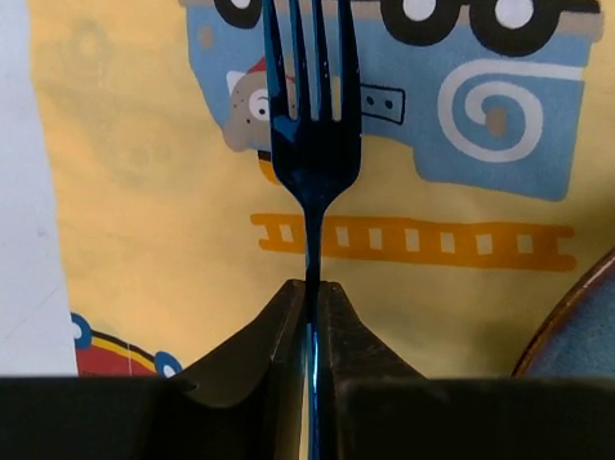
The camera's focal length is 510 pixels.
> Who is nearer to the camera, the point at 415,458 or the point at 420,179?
That would be the point at 415,458.
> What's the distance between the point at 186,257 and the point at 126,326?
It comes to 5.1 centimetres.
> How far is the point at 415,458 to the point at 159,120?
I'd say 15.8 centimetres.
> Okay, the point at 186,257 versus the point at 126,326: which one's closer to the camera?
The point at 186,257 is nearer the lens.
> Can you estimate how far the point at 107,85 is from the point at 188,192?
The distance is about 4.7 centimetres.
